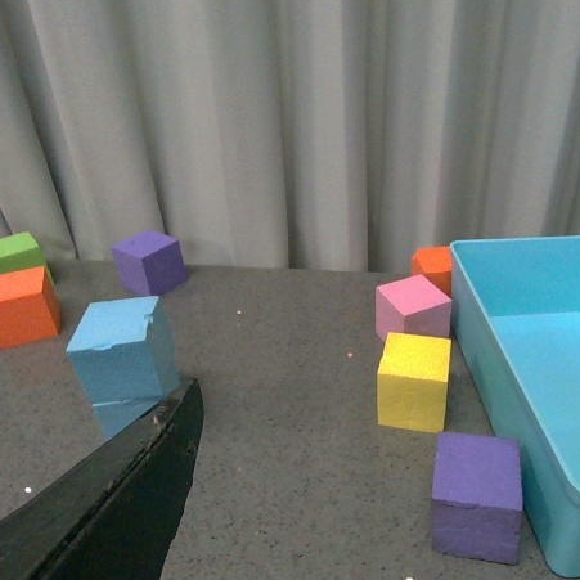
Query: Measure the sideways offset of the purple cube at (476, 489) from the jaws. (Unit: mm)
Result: right 67 mm
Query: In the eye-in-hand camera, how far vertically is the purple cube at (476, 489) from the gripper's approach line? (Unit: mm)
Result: down 216 mm
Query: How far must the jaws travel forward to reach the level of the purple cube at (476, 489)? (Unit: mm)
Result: 143 mm
